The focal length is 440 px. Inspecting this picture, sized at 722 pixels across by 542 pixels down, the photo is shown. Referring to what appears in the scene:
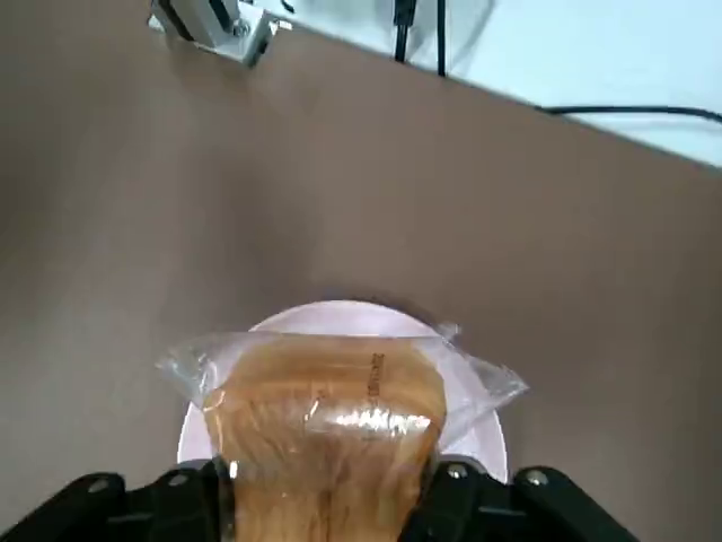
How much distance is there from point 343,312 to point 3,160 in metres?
0.254

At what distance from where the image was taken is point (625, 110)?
28.4cm

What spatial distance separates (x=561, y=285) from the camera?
0.886 ft

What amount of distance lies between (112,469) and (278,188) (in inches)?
7.94

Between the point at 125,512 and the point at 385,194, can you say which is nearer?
the point at 125,512

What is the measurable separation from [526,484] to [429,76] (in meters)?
0.263

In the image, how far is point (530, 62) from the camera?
11.47 inches

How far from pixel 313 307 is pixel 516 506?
0.175 meters

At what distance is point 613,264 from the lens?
271mm

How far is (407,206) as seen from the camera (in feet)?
0.919

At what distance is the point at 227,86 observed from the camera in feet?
0.970

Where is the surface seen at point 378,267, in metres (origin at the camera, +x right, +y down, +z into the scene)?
(0.010, -0.004, 0.276)

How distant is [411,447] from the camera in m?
0.109

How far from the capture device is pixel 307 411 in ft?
0.359

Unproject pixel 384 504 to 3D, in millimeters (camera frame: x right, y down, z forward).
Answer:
(5, 57, 108)

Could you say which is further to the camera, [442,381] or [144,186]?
[144,186]

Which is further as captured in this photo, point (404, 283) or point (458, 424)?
point (404, 283)

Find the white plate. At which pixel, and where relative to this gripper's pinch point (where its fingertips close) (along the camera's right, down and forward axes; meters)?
(481, 435), offset (0.076, 0.038, 0.093)
